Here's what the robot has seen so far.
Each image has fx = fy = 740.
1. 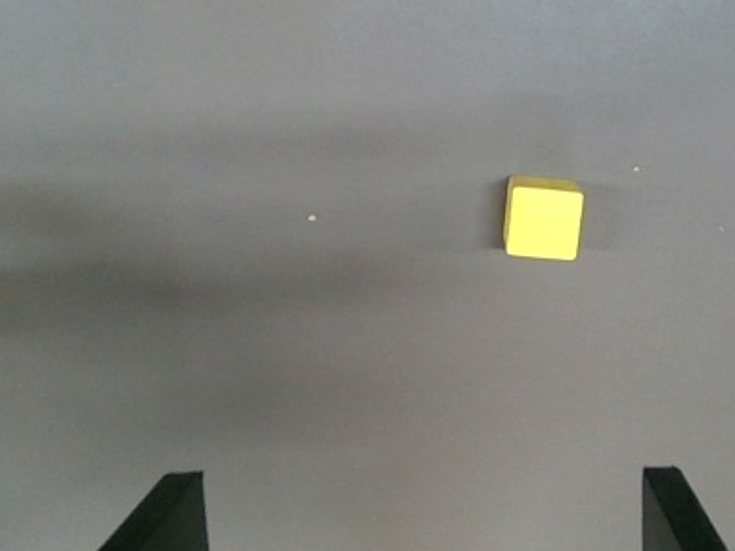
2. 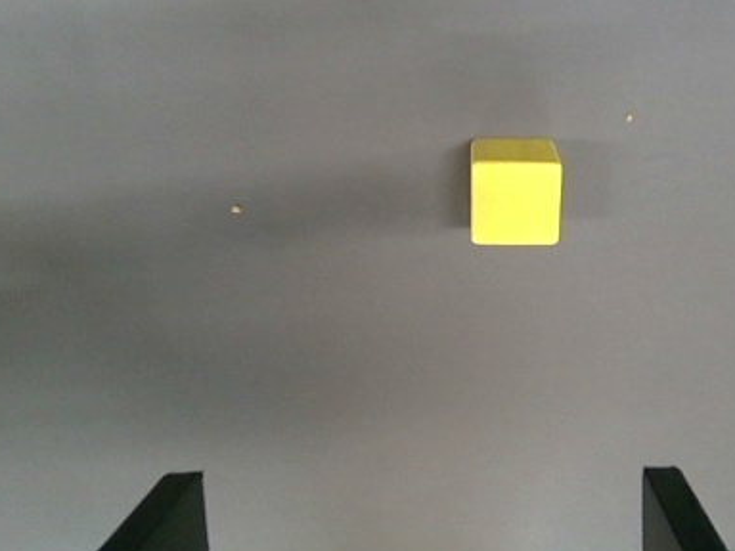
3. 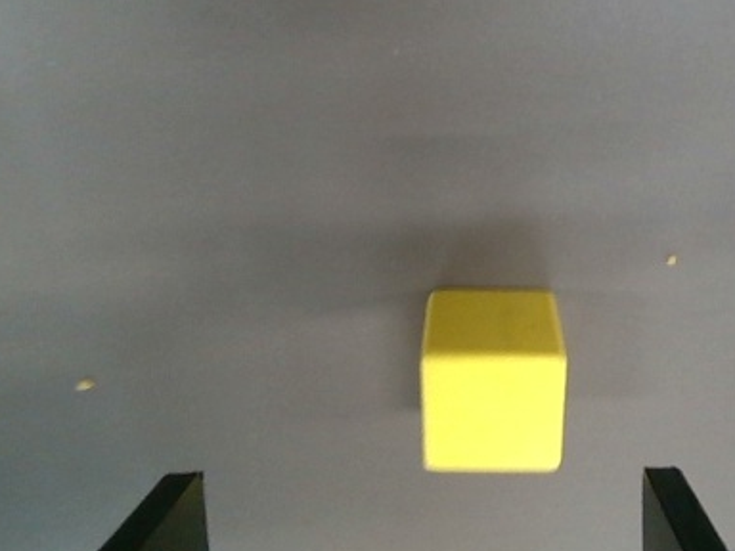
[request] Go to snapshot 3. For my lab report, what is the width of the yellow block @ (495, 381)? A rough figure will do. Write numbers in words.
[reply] fifty-one millimetres
